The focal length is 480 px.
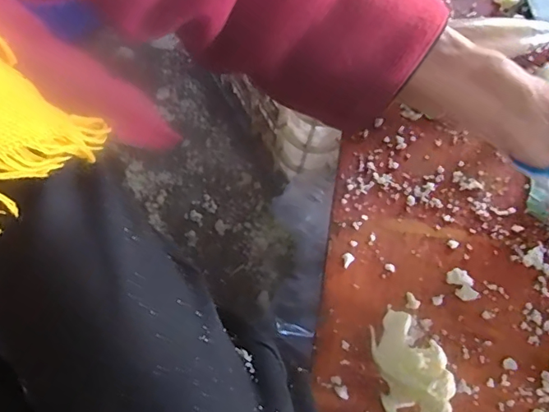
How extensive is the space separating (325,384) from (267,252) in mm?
388

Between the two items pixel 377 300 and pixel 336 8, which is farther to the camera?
pixel 377 300

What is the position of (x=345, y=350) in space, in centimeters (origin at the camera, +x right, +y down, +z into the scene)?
(4.4, 9.2, 30.9)

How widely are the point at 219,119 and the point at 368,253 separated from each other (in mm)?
465

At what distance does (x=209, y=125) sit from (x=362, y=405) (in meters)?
0.52

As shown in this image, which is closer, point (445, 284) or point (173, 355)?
point (173, 355)

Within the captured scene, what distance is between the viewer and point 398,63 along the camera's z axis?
0.27 metres

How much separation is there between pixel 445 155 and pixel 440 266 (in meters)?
0.08

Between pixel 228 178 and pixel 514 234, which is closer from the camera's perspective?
pixel 514 234

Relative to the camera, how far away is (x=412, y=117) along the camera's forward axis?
360 millimetres

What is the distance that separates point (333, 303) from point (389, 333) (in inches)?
1.52

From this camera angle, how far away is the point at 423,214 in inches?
13.35

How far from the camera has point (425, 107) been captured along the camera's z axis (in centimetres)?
29.5

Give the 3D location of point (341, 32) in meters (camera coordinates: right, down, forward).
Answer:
(0.035, -0.093, 0.270)

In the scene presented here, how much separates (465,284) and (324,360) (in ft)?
0.34

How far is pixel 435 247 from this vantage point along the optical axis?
333mm

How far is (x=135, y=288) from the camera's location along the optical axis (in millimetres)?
227

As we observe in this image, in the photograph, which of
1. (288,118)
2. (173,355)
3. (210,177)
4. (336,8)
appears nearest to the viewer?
(173,355)

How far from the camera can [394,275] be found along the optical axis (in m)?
0.33

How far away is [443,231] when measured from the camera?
33.7 cm

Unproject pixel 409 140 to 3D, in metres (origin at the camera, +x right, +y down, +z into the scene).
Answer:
(0.093, -0.046, 0.353)

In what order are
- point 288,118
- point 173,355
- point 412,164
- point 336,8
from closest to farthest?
point 173,355, point 336,8, point 412,164, point 288,118

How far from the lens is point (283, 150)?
619 millimetres
